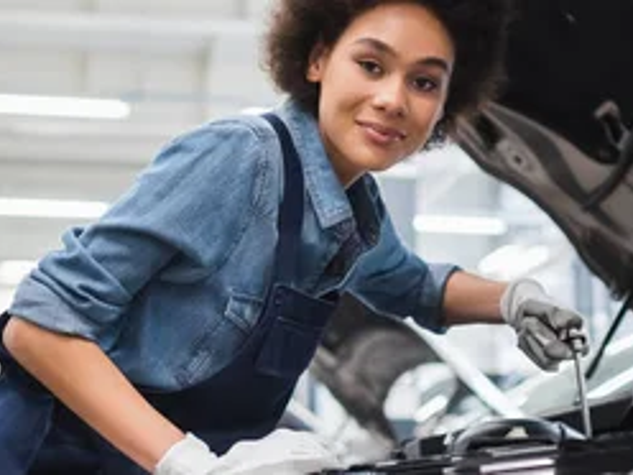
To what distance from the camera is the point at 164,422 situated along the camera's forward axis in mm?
1329

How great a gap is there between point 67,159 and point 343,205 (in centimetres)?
1148

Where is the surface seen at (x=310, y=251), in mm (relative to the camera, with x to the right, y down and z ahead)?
(-7, 16, 1551)

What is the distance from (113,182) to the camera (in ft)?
42.5

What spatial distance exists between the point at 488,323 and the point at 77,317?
802 mm

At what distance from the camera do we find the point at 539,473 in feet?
3.87

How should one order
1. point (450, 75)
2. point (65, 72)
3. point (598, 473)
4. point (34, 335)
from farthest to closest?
point (65, 72), point (450, 75), point (34, 335), point (598, 473)

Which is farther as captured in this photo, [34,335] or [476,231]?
[476,231]

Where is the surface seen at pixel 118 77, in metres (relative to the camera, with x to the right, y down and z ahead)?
(-1.57, -1.28, 10.91)

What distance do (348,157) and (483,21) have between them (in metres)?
0.29

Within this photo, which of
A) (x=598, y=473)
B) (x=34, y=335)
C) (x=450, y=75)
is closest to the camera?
(x=598, y=473)

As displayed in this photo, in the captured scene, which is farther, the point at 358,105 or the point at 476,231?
the point at 476,231

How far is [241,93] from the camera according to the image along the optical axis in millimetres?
10910

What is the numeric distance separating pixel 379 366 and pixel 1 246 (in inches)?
453

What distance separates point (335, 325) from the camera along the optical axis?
341 centimetres

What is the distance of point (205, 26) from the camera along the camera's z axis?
9.68 metres

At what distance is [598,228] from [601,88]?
0.36m

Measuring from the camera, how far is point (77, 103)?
35.7 feet

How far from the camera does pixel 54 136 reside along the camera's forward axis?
12.0 metres

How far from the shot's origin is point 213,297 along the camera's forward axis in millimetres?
1485

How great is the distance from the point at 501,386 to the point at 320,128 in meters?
2.44

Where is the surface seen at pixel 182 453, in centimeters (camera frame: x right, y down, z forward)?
(-13, 20, 128)

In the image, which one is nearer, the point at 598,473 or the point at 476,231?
the point at 598,473
